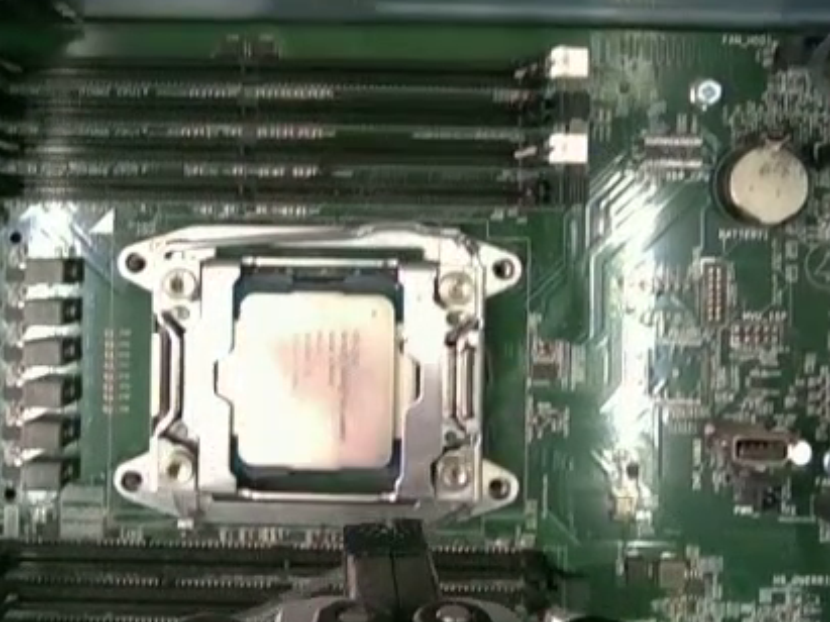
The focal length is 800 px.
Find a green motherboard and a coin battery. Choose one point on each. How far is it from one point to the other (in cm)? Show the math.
Green motherboard: at (687, 360), depth ≈ 20.5 cm
Coin battery: at (762, 180), depth ≈ 20.0 cm
Gap across the image ≈ 4.9 cm
Depth gap = 20.5 - 20.0 = 0.5 cm
Straight-line distance = sqrt(gap across the image^2 + depth gap^2) = sqrt(4.9^2 + 0.5^2) = 4.9 cm
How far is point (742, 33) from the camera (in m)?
0.21
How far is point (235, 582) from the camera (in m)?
0.20
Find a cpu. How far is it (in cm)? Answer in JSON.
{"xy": [314, 388], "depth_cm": 19.7}
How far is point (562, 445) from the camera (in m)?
0.20
